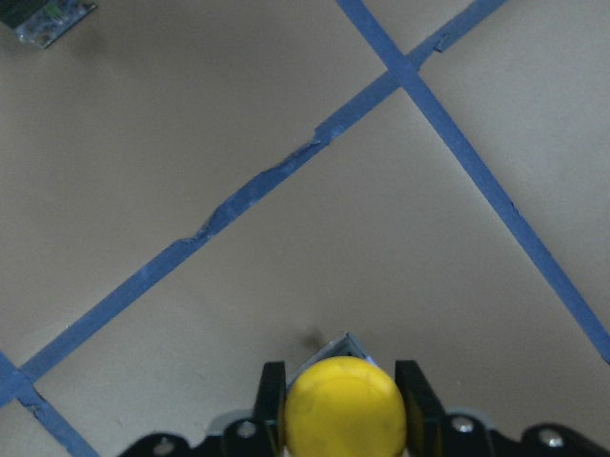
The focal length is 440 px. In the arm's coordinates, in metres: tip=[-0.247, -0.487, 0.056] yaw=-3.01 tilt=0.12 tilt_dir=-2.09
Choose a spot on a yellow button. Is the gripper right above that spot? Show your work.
Yellow button: at (343, 419)
Where the gripper would land: (339, 387)
Offset right in the image ~ -0.002 m
Offset up in the image ~ 0.001 m
Image right, in the arm's axes = (cos(yaw), sin(yaw)) = (cos(-3.01), sin(-3.01)) = (-0.991, -0.131)
Image up, in the arm's axes = (-sin(yaw), cos(yaw)) = (0.131, -0.991)
Move = offset right * image right + offset up * image up = -0.002 * (-0.991, -0.131) + 0.001 * (0.131, -0.991) = (0.002, -0.001) m
Goal = tip + move = (-0.247, -0.487) + (0.002, -0.001) = (-0.245, -0.488) m
Distance to move = sqrt(0.002**2 + (-0.001)**2) = 0.002 m
Lined up (within 0.02 m)? 0.002 < 0.02, so yes
